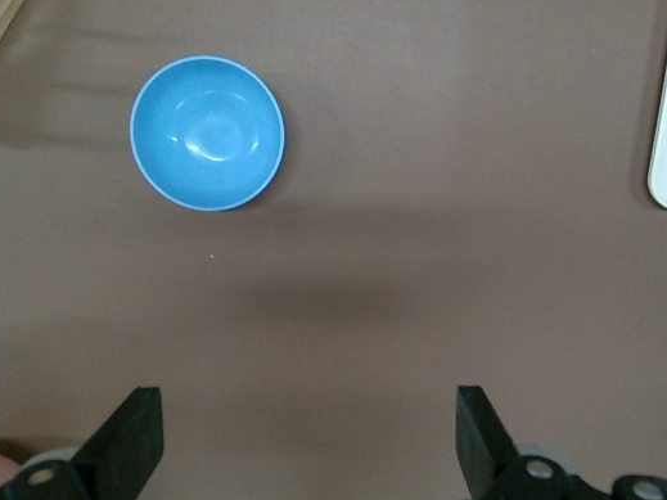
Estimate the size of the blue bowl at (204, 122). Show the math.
Actual size ≈ 13.6 cm
Edges: (206, 57), (206, 210)
Size in pixels = 210 − 57 = 153 px
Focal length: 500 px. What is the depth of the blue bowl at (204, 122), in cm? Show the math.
Distance from the camera = focal length × actual size / size in pixels = 500 × 13.6 / 153 = 44.4 cm
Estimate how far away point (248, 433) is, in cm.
54.5
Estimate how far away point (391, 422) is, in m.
0.547
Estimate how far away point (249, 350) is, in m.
0.528
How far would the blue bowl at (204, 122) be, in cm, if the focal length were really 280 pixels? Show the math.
Distance from the camera = focal length × actual size / size in pixels = 280 × 13.6 / 153 = 24.9 cm
